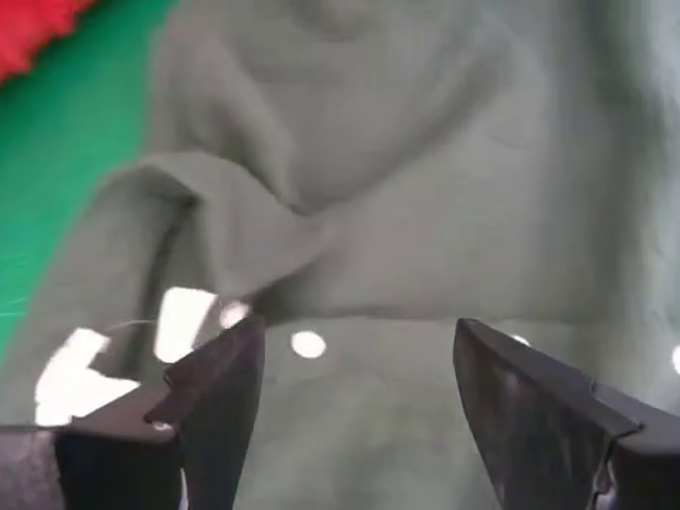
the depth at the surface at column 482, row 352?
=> It's about 0.089 metres away.
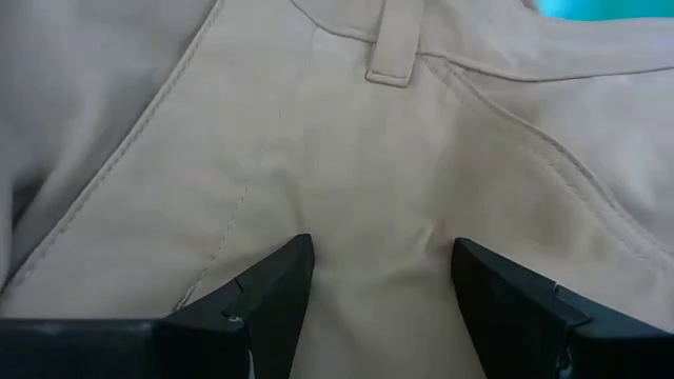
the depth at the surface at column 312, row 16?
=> It's about 0.150 metres away.
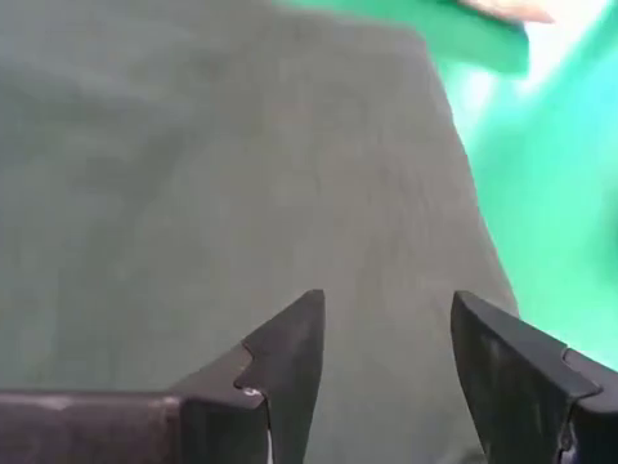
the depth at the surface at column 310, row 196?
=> It's about 0.235 metres away.
